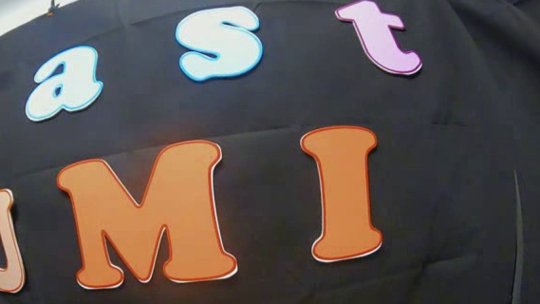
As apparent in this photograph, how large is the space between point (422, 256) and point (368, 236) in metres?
0.165

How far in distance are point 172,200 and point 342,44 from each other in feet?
1.748

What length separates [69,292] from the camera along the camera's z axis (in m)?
0.509

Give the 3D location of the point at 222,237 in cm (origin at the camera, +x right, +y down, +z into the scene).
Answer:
(-9.0, 18.6, 55.5)

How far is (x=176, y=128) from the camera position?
583 mm

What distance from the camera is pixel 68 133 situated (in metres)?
0.569

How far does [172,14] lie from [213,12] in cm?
9.5

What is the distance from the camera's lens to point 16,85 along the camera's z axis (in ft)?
1.957

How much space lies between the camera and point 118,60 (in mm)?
608

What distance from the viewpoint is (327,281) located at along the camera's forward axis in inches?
22.43

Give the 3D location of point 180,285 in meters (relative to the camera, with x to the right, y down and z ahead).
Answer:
(-0.178, 0.299, 0.535)

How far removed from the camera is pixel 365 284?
0.579 metres

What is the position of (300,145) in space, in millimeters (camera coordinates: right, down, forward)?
(59, -15, 594)

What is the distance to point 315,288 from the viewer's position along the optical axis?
56.6cm

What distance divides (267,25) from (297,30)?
2.62 inches

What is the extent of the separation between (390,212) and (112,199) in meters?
0.575

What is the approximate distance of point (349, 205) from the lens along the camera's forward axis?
587 millimetres

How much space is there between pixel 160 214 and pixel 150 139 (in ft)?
0.565
